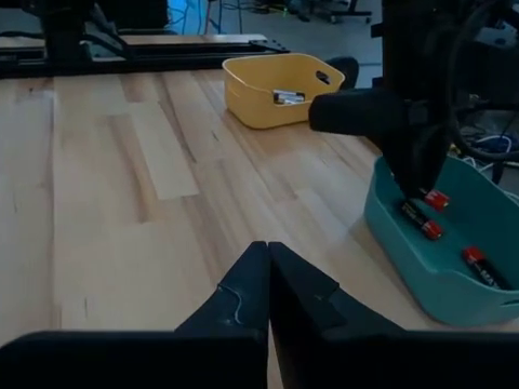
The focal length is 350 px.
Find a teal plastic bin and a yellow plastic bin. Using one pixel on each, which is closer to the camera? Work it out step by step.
Teal plastic bin: at (484, 222), depth ~ 31.0 cm
Yellow plastic bin: at (260, 75), depth ~ 51.3 cm
Compare the depths: 31.0 < 51.3
Closer to the camera: teal plastic bin
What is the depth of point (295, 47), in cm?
343.4
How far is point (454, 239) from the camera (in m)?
0.330
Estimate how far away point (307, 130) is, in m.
0.474
